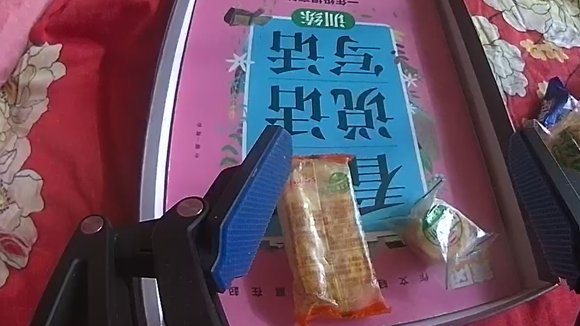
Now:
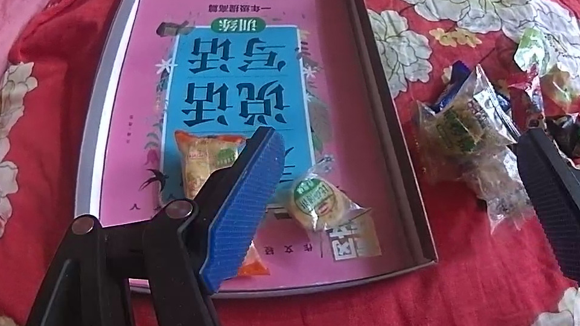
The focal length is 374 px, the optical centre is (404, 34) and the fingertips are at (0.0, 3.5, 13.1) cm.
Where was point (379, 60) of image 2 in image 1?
[489, 71]
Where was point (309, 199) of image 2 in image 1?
[439, 229]
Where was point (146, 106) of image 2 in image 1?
[218, 111]
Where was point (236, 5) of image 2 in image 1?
out of view
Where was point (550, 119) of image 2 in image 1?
out of view
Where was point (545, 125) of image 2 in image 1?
out of view
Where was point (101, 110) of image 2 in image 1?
[162, 113]
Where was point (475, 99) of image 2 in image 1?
out of view
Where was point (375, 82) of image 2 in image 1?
[481, 95]
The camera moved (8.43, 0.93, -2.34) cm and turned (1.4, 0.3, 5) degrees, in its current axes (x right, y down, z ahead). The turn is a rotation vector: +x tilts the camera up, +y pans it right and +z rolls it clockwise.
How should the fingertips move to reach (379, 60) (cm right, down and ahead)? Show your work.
Match in image 1: (489, 71)
Lens distortion: small
Corrected for the turn = (489, 71) rotated by (-1.4, -0.3, -5) degrees = (490, 73)
Disparity in x = 490 - 379 = 111 px
Pixels from centre = 490 - 404 = 86 px
Depth = (focal length * move right - pixels from centre * move ahead) / disparity = (374 * 8.43 - 86 * (-2.34)) / 111 = (3152.82 - (-201.24)) / 111 = 3354.06 / 111 = 30.2 cm
Right of the camera = (x - centre x) * depth / focal length = (379 - 404) * 30.2 / 374 = -2.0 cm
Down from the camera = (y - centre y) * depth / focal length = (60 - 34) * 30.2 / 374 = 2.1 cm
Offset = (right, down, depth) - fingertips = (-2.0, 2.1, 30.2) - (0.0, 3.5, 13.1) = (-2.0, -1.4, 17.1) cm
Between the fingers? no
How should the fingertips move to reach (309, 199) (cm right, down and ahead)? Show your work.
Match in image 1: (439, 229)
Lens distortion: too large to triangulate
Depth by eye: about 20.4 cm
Right of the camera: about -5.7 cm
Down from the camera: about 9.9 cm
Offset = (right, down, depth) - fingertips = (-5.7, 9.9, 20.4) - (0.0, 3.5, 13.1) = (-5.7, 6.4, 7.3) cm
Between the fingers? no
